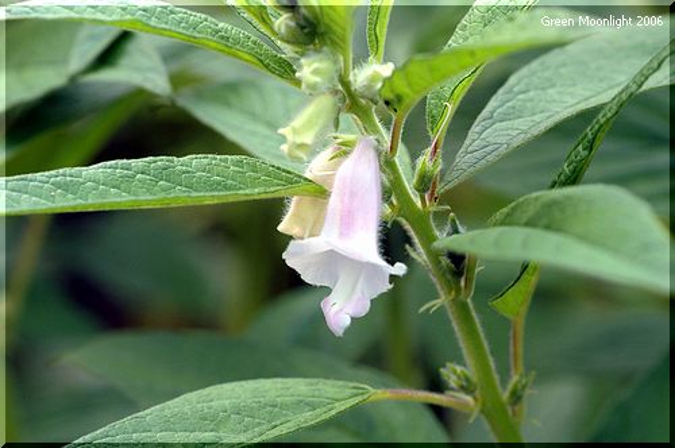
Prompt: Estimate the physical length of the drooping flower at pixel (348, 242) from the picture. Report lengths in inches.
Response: 1.3

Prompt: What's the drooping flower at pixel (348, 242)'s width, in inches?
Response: 0.8

